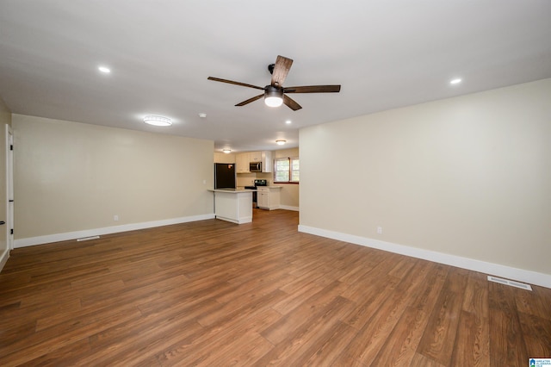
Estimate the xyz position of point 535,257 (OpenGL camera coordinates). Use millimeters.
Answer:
(3317, -941, -2689)

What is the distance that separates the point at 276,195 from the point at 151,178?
15.3 feet

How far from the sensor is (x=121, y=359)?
1.53 meters

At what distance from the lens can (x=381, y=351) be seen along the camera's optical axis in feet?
5.34

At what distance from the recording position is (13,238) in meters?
3.95

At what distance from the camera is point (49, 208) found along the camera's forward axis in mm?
4328

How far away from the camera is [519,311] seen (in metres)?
2.12

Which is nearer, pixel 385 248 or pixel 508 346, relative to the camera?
pixel 508 346

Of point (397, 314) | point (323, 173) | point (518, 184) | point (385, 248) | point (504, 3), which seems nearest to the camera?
point (504, 3)

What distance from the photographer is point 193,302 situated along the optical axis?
2248 millimetres

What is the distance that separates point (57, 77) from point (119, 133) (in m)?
2.86

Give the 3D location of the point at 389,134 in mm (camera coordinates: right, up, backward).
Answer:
(2068, 882, -3814)

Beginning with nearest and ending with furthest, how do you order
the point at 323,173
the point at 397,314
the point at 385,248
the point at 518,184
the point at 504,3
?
the point at 504,3 → the point at 397,314 → the point at 518,184 → the point at 385,248 → the point at 323,173

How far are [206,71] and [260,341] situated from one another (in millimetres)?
2741

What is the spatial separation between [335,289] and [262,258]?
1352 mm

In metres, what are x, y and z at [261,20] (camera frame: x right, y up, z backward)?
(-0.11, 1.27, -1.64)

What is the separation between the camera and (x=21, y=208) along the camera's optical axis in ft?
13.4

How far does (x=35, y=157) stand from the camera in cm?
417

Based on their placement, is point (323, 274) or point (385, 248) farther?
point (385, 248)

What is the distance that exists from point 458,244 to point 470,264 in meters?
0.29

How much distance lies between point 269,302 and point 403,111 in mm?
3692

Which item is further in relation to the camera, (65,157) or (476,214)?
(65,157)

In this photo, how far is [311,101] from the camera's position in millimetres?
3316
